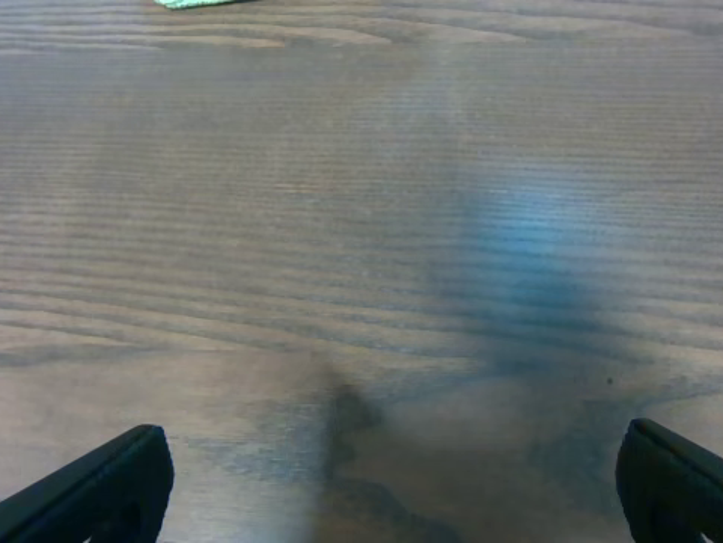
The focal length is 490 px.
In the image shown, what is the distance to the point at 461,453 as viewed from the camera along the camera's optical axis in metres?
0.168

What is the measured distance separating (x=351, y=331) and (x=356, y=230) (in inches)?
1.86

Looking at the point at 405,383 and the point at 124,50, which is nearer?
the point at 405,383

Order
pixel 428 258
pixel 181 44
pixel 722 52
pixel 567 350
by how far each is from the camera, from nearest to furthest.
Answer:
1. pixel 567 350
2. pixel 428 258
3. pixel 722 52
4. pixel 181 44

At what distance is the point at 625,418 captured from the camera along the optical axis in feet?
0.543

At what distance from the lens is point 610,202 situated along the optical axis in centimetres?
20.7

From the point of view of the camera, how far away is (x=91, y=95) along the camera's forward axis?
28.1cm

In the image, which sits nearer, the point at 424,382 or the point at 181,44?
the point at 424,382

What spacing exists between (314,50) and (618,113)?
16.5 centimetres

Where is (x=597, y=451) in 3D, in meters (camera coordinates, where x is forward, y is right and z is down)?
(0.162, 0.081, 0.061)

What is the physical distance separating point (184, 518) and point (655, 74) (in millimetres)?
287

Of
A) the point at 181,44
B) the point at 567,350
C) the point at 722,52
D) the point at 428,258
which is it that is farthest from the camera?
the point at 181,44

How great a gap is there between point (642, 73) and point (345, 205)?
16.6 centimetres

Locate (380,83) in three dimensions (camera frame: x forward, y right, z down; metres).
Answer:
(0.258, 0.010, -0.099)

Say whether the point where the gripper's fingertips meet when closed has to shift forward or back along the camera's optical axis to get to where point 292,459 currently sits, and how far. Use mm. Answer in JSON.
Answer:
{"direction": "forward", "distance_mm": 79}

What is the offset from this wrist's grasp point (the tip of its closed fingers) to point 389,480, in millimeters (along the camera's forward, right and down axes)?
(72, 6, 37)

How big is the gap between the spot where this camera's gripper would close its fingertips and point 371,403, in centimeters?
8.6

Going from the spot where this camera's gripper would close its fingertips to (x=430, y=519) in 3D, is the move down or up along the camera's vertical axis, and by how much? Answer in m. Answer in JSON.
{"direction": "down", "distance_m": 0.048}

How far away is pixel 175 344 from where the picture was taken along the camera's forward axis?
0.662 ft

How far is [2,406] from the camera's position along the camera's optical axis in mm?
199

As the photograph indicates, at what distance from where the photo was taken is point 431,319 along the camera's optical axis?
0.193 m

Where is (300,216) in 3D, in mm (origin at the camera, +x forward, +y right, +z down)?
(224, -27, -25)

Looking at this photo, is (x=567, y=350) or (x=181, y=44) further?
(x=181, y=44)

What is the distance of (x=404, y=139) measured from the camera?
9.37 inches

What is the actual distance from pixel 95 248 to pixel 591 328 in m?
0.217

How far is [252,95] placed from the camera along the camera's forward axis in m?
0.266

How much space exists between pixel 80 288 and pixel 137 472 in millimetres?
156
